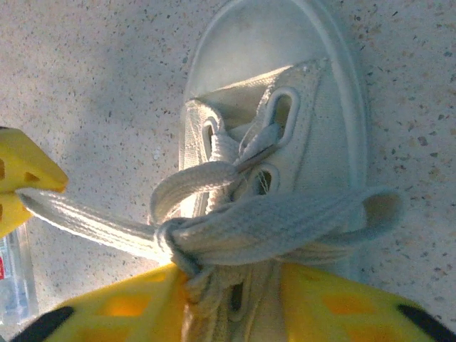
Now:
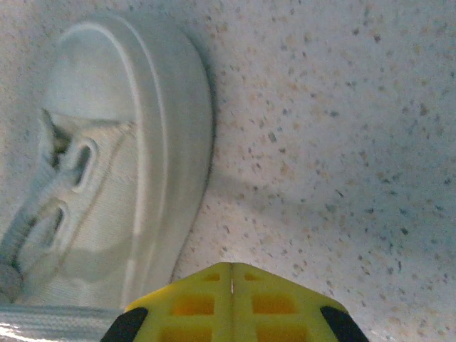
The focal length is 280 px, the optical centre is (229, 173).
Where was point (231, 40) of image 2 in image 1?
[383, 43]
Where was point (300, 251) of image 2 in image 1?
[444, 254]
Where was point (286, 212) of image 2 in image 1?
[431, 215]
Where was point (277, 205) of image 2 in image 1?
[421, 207]
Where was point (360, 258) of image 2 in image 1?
out of view
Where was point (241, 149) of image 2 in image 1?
[383, 150]
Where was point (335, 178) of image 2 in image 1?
out of view
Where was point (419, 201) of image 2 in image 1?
out of view
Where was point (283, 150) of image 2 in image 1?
[435, 154]
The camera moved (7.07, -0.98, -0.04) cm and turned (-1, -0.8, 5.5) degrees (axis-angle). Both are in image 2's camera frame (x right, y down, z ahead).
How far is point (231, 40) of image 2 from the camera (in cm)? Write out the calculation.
Same point in image 1: (383, 43)
Lens distortion: small
Without the rotation = (383, 43) rotated by (1, 0.8, -5.5) degrees = (376, 21)
Parallax in x = 376 - 231 = 145 px
Pixels from centre = 376 - 229 = 147 px
Depth = (focal length * move right - pixels from centre * move ahead) / parallax = (280 * 7.07 - 147 * (-0.04)) / 145 = (1979.6 - (-5.88)) / 145 = 1985.48 / 145 = 13.7 cm
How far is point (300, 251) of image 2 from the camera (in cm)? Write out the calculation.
Same point in image 1: (444, 254)
Lens distortion: small
Without the rotation = (444, 254) rotated by (1, 0.8, -5.5) degrees = (456, 228)
Parallax in x = 456 - 300 = 156 px
Pixels from centre = 456 - 229 = 227 px
Depth = (focal length * move right - pixels from centre * move ahead) / parallax = (280 * 7.07 - 227 * (-0.04)) / 156 = (1979.6 - (-9.08)) / 156 = 1988.68 / 156 = 12.7 cm
